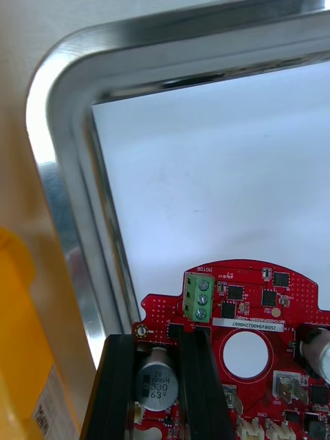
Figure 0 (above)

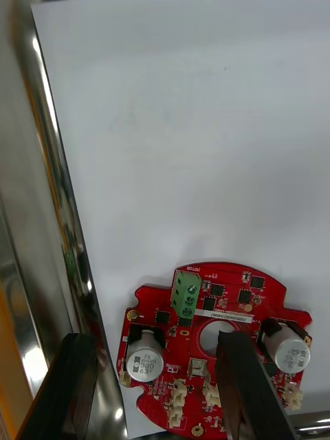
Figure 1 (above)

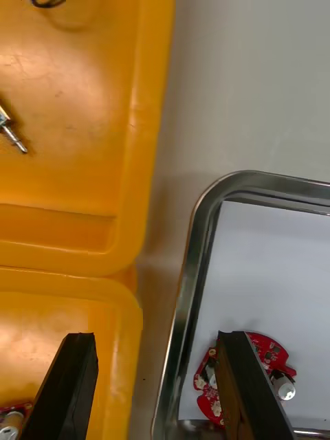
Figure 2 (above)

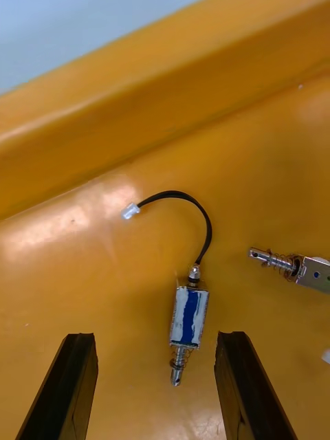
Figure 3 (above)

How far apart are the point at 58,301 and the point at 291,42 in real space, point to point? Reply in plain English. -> It comes to 156 millimeters.
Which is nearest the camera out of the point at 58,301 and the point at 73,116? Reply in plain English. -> The point at 73,116 is the nearer one.
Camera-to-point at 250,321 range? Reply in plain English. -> 142 millimeters or so.
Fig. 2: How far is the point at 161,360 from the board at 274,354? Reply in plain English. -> That's roughly 102 millimeters.
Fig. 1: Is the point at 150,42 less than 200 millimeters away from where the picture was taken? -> yes
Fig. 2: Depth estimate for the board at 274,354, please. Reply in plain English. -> The depth is 240 millimeters.
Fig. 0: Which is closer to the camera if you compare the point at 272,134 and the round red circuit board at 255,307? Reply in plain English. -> the round red circuit board at 255,307
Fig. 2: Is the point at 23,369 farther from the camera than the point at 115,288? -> yes
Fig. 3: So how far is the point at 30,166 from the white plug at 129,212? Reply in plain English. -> Just about 48 millimeters.
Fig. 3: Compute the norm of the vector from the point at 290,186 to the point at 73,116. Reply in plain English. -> About 112 millimeters, straight-line.
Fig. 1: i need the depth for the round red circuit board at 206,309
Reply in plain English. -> Looks like 125 millimeters.
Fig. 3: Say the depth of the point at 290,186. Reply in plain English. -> About 140 millimeters.
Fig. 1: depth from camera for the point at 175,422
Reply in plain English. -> Close to 127 millimeters.
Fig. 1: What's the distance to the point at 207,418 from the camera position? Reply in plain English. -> 131 millimeters from the camera.
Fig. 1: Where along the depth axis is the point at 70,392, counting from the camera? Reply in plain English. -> Around 74 millimeters.
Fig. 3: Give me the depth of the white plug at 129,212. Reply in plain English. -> Roughly 131 millimeters.
